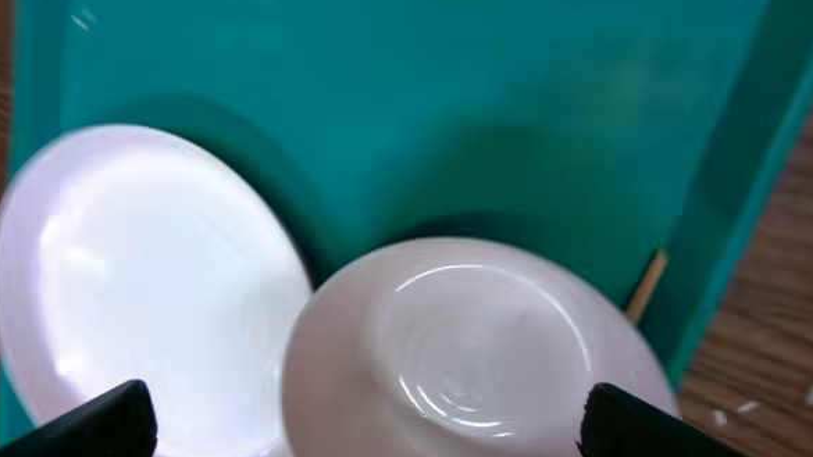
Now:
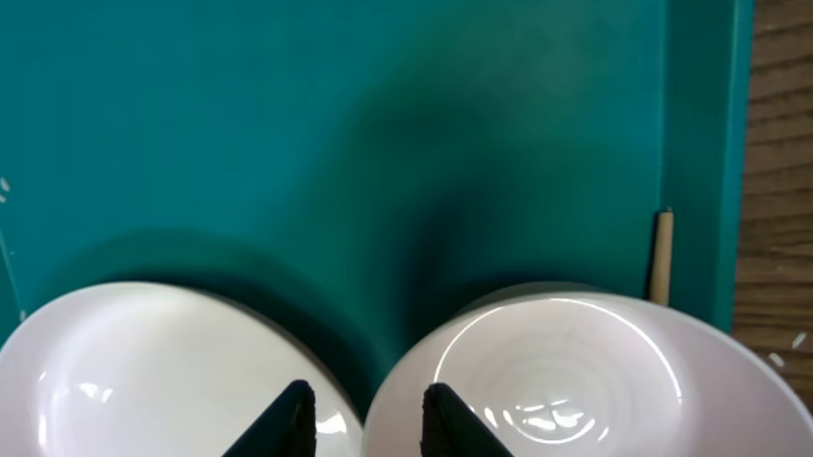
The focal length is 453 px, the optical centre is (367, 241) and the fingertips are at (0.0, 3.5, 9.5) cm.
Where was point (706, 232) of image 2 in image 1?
[698, 275]
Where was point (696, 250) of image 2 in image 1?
[682, 290]
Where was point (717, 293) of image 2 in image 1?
[686, 334]
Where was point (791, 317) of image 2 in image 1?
[747, 383]
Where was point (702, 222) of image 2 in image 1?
[698, 266]
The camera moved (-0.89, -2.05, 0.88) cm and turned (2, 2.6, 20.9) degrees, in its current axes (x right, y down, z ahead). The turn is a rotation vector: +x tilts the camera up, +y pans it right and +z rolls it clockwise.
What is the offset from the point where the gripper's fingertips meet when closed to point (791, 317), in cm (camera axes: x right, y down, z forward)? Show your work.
In image 1: (747, 383)
Lens distortion: small
With the camera's turn undone = (747, 383) rotated by (-2, -2.6, -20.9) degrees = (743, 257)
Shift in y = 257 - 317 = -60 px
Pixels from centre = 257 - 241 = 16 px
Depth = (focal length × move down - pixels from centre × move ahead) / shift = (453 × (-2.05) - 16 × 0.88) / (-60) = (-928.65 - 14.08) / (-60) = -942.73 / (-60) = 15.7 cm
Right of the camera ≈ 14.9 cm
Down from the camera ≈ 2.7 cm
Offset = (right, down, depth) - fingertips = (14.9, 2.7, 15.7) - (0.0, 3.5, 9.5) = (14.9, -0.8, 6.2) cm
If I closed now, would that point be between the fingertips? no
